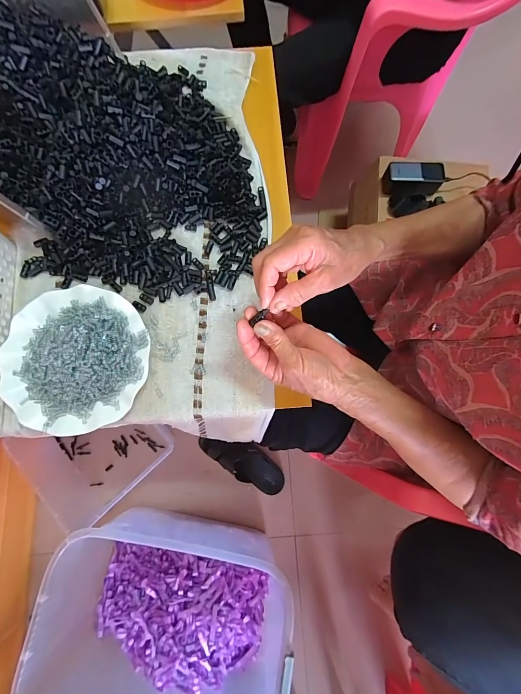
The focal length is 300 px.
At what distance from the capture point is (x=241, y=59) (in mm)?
490

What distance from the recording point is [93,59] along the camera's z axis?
0.399 m

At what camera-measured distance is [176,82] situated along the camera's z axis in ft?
1.545

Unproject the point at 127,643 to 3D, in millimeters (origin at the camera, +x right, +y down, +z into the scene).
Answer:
(-300, 667, 698)

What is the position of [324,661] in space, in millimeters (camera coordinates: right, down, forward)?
(170, 830, 829)

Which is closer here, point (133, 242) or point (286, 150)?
point (133, 242)

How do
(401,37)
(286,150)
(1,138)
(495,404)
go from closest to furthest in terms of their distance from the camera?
(495,404) < (1,138) < (401,37) < (286,150)

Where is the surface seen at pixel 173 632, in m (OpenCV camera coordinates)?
(-0.192, 0.625, 0.681)

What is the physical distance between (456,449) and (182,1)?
0.802 metres

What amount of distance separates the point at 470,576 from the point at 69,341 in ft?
1.800

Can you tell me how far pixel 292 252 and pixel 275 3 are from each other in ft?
3.086

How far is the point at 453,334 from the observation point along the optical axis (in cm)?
32.9

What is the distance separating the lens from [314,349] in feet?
1.104

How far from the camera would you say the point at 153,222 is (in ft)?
1.425

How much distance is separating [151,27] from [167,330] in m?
0.572

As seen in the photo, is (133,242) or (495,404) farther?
(133,242)

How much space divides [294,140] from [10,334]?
0.953 m

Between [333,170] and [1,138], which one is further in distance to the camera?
[333,170]

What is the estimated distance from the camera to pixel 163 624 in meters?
0.687

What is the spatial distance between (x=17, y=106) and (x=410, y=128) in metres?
0.907

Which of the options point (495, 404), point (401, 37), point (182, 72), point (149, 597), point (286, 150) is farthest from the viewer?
point (286, 150)

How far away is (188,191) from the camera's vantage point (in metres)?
0.423

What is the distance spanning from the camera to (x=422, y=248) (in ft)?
1.165
